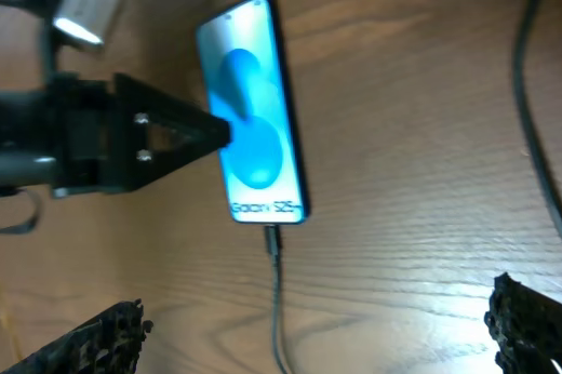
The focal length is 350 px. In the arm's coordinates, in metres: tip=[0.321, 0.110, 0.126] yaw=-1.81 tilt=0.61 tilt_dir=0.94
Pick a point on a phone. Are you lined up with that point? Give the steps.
Phone: pixel (240, 39)
Spot straight below the gripper: (429, 212)
Gap right in the picture ≈ -0.134 m
Gap up in the picture ≈ 0.109 m
Picture right, in the arm's axes = (cos(yaw), sin(yaw)) = (cos(-1.81), sin(-1.81)) = (-0.237, -0.972)
Picture up, in the arm's axes = (-sin(yaw), cos(yaw)) = (0.972, -0.237)
Move = gap right × picture right + gap up × picture up = -0.134 × (-0.237, -0.972) + 0.109 × (0.972, -0.237) = (0.138, 0.104) m
New position = tip + move = (0.321, 0.110) + (0.138, 0.104) = (0.459, 0.214) m
Length of the move = √(0.138² + 0.104²) = 0.173 m
Lined up (within 0.02 m)? 0.173 ≥ 0.02, so no
